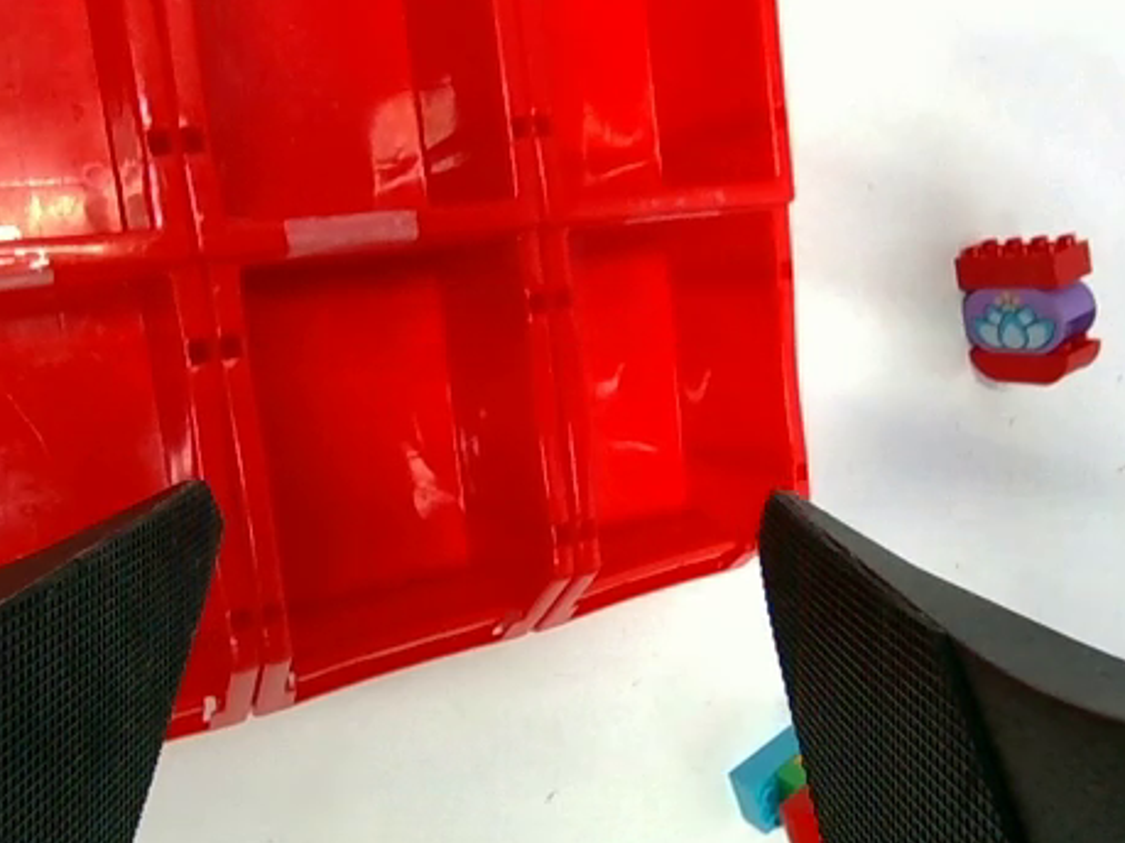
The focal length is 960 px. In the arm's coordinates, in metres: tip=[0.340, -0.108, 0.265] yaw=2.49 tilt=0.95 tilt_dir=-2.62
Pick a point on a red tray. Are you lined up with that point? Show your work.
Red tray: at (189, 138)
Where the gripper would land if lowered vertically: (243, 423)
Error right in the image ~ -0.018 m
Error up in the image ~ 0.087 m
Image right, in the arm's axes = (cos(yaw), sin(yaw)) = (cos(2.49), sin(2.49)) = (-0.795, 0.606)
Image up, in the arm's axes = (-sin(yaw), cos(yaw)) = (-0.606, -0.795)
Move = error right * image right + error up * image up = -0.018 * (-0.795, 0.606) + 0.087 * (-0.606, -0.795) = (-0.038, -0.080) m
Goal = tip + move = (0.340, -0.108) + (-0.038, -0.080) = (0.302, -0.188) m
Distance to move = sqrt((-0.038)**2 + (-0.080)**2) = 0.089 m
Lined up (within 0.02 m)? 0.089 >= 0.02, so no
